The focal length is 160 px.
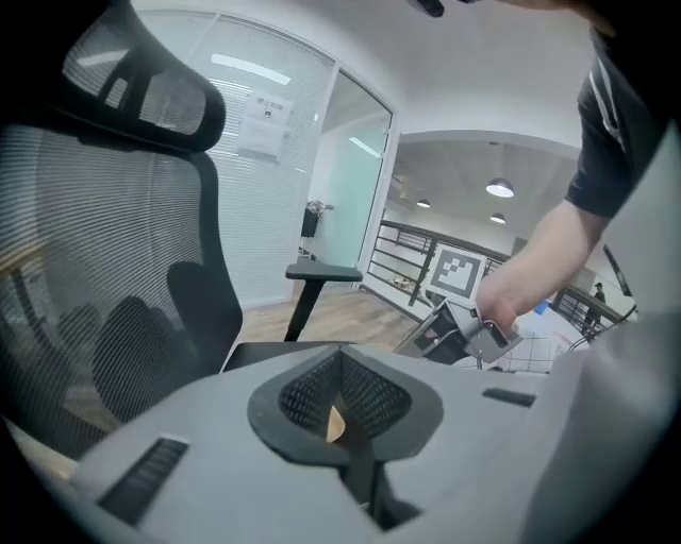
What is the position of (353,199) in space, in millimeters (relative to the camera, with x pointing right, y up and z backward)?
(192, 900, -1965)

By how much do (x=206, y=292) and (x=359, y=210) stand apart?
189.3 centimetres

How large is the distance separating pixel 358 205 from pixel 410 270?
3.373ft

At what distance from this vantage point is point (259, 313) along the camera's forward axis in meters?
1.231

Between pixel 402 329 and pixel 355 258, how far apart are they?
1.004 m

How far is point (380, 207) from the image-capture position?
5.846 feet

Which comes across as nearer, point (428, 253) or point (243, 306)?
point (243, 306)

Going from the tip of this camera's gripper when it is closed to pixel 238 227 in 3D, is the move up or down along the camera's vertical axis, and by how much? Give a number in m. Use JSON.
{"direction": "up", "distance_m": 0.338}

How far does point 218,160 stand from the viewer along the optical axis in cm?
74.0

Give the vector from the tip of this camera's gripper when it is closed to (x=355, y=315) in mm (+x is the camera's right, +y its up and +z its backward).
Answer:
(159, -408, -1418)

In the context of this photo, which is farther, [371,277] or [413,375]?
[371,277]

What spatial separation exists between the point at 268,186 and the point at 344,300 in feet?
4.368

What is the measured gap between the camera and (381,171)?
163.8 centimetres

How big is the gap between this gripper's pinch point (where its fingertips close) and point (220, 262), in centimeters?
37.4

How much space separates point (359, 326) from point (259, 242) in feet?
3.581

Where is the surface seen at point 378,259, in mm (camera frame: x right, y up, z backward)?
(540, 118, -2151)

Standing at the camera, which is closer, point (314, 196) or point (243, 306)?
point (243, 306)

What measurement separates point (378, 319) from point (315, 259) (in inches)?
60.31

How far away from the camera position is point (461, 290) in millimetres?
165

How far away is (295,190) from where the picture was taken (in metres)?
1.141

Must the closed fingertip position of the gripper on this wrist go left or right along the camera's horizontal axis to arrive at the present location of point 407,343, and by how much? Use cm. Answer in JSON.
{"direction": "right", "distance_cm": 8.6}

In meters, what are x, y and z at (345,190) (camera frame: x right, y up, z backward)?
(0.086, 1.069, -2.059)

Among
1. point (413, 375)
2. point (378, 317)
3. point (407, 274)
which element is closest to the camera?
point (413, 375)

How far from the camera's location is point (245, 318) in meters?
1.143

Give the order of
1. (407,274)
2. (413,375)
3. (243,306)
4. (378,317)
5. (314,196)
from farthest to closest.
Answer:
(314,196)
(407,274)
(378,317)
(243,306)
(413,375)

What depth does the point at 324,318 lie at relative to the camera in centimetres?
138.2

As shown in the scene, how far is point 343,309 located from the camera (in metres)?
1.578
